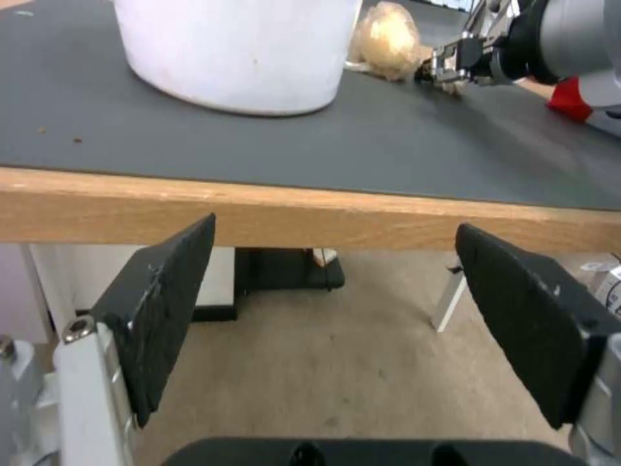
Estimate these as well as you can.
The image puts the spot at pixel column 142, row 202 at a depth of 5.9 in.
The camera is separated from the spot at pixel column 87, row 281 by 37.9 in.
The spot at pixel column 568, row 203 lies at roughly 9.3 in from the camera.
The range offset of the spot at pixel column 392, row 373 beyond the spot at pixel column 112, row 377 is 39.1 in.
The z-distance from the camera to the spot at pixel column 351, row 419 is 36.3 in.
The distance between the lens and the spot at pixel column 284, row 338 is 42.7 in.
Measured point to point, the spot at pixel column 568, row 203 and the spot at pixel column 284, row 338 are 37.0 in apart.
